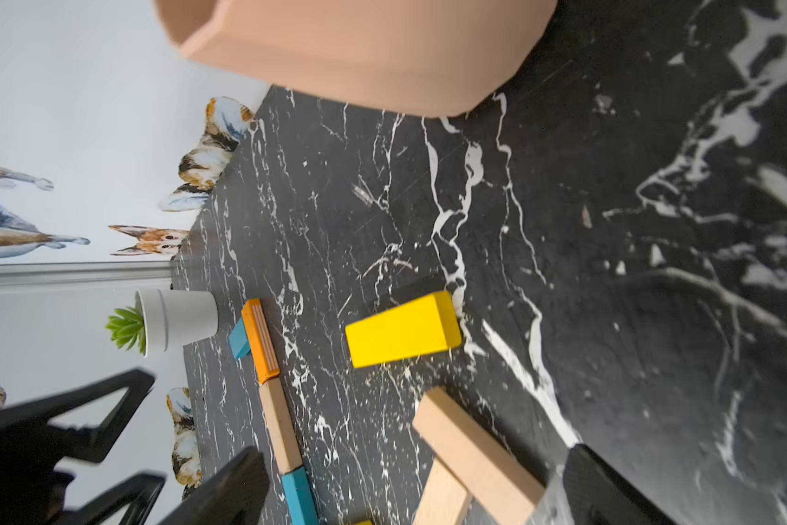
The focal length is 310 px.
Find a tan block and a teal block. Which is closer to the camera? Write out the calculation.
Tan block: pixel (486, 469), depth ~ 16.1 cm
Teal block: pixel (295, 481), depth ~ 31.6 cm
Compare the depths: 16.1 < 31.6
Answer: tan block
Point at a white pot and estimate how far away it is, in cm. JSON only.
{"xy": [180, 314], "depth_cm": 44.7}
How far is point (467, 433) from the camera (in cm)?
17.0
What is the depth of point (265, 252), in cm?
35.8
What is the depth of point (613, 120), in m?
0.126
